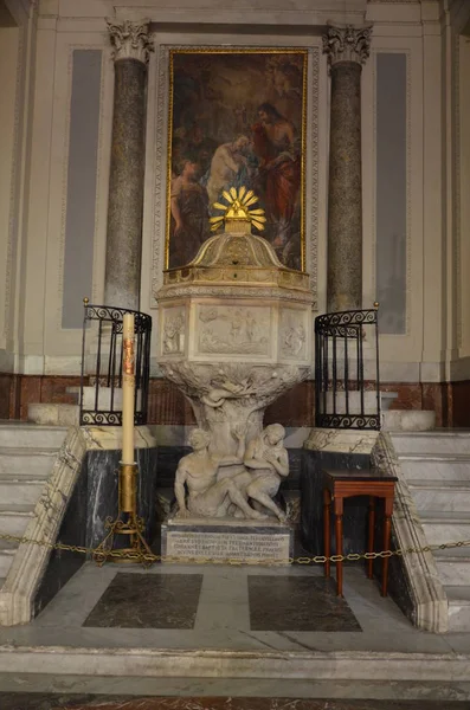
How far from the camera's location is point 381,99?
8.70m

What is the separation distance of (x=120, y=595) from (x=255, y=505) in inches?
58.4

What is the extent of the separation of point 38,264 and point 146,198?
1570 mm

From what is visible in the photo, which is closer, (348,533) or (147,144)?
(348,533)

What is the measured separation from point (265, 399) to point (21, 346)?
4003 mm

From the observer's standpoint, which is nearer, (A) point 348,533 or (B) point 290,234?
(A) point 348,533

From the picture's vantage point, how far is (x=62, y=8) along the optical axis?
28.9ft

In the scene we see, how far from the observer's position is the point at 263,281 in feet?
17.7

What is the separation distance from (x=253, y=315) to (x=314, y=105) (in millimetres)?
4443

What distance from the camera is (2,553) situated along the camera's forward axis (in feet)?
13.5

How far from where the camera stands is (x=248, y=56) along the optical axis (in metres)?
8.79

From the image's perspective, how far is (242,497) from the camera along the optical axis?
5355 mm

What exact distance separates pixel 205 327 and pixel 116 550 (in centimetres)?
179

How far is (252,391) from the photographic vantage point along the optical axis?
5496 mm

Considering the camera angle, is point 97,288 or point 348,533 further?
point 97,288

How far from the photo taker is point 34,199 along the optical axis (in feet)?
28.2

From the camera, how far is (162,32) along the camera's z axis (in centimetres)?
883

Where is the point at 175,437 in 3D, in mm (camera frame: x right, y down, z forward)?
(-679, 944, 7938)

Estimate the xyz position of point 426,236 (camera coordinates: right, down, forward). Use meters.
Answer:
(2.35, -1.46, 8.48)

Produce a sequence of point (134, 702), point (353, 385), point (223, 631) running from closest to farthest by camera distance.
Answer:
1. point (134, 702)
2. point (223, 631)
3. point (353, 385)

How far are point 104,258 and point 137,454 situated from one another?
3669 millimetres

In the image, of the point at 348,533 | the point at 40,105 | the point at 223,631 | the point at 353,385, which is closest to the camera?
the point at 223,631

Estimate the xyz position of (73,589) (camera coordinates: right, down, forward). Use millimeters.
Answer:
(-1020, 1489, 4383)
